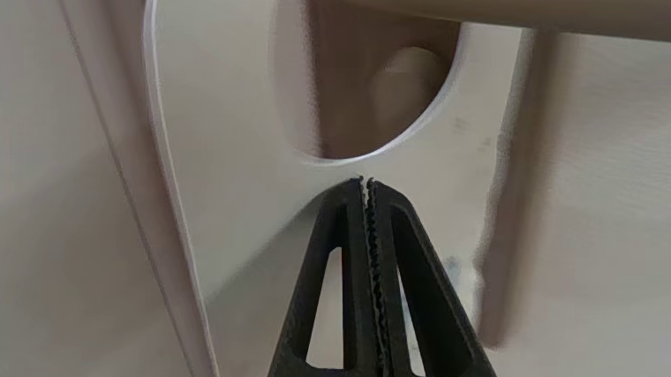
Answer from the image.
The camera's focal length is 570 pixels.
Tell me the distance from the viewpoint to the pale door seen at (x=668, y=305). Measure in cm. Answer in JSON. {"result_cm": 20.0}
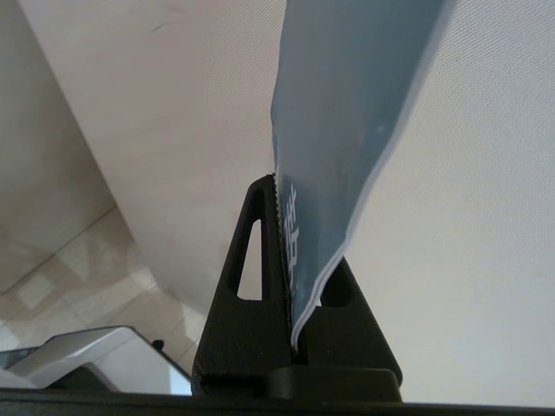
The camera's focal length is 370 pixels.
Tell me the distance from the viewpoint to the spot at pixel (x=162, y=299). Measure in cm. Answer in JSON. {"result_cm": 96.9}
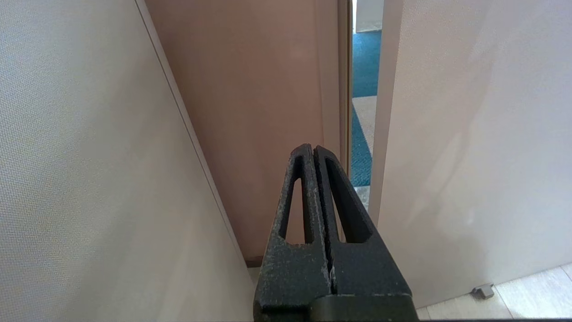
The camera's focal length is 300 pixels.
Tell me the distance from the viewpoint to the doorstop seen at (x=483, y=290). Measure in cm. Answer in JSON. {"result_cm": 80.1}
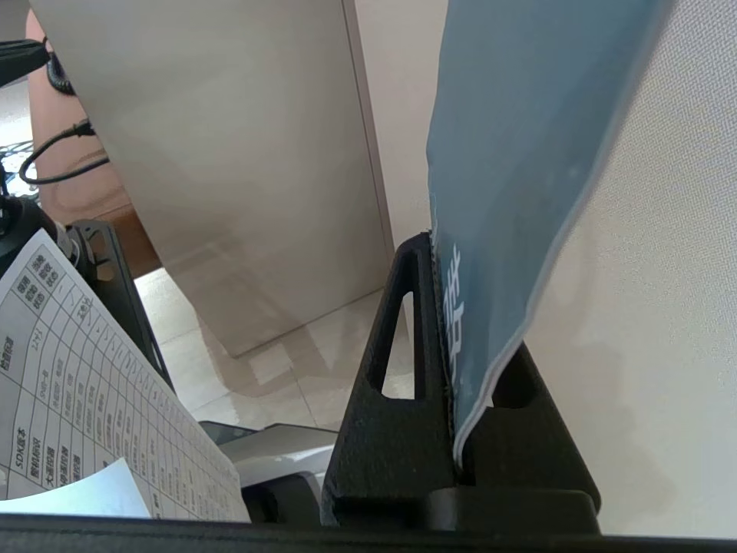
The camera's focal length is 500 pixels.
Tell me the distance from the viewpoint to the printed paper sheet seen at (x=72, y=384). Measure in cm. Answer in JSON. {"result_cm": 26.9}
